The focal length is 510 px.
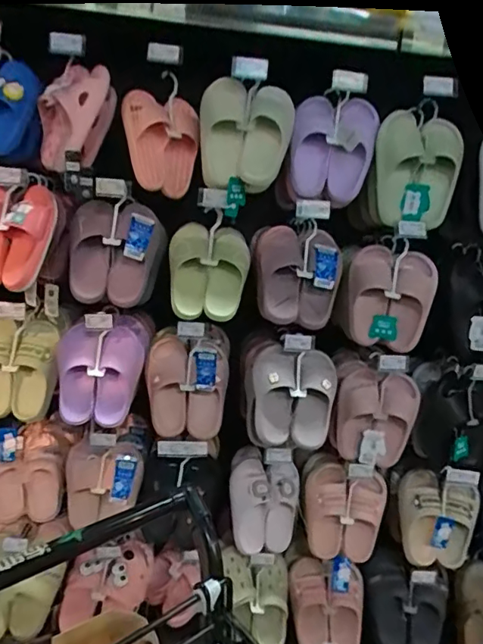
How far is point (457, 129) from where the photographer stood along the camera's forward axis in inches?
52.01

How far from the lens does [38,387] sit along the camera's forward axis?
54.73 inches

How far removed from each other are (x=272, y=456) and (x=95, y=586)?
0.676 meters

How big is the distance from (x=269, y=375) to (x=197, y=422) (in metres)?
0.262

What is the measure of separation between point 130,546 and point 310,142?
1294mm

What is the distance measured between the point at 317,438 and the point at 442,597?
0.759m

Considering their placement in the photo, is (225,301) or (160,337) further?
(160,337)

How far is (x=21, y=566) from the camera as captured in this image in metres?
0.532

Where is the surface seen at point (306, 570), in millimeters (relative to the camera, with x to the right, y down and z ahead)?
(209, 791, 1621)

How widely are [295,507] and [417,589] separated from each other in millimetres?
473

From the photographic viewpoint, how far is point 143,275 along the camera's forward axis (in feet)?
4.273

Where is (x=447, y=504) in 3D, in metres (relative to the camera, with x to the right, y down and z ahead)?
(0.624, 0.553, 1.542)

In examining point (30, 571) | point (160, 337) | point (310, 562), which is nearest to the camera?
point (30, 571)

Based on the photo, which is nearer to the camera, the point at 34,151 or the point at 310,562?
the point at 34,151

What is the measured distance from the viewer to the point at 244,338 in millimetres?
1657

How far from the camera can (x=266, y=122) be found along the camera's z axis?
124.5 cm

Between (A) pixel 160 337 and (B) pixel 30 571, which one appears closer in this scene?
(B) pixel 30 571

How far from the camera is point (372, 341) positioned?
1.441m

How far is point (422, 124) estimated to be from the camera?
1.386 metres

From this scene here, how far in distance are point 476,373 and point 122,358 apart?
964 mm

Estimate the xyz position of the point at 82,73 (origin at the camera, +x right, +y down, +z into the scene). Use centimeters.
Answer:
(-42.0, -65.6, 134.4)

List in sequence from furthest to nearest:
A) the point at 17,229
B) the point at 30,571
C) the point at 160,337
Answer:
the point at 160,337 > the point at 17,229 > the point at 30,571

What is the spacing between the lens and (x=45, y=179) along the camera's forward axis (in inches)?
57.89
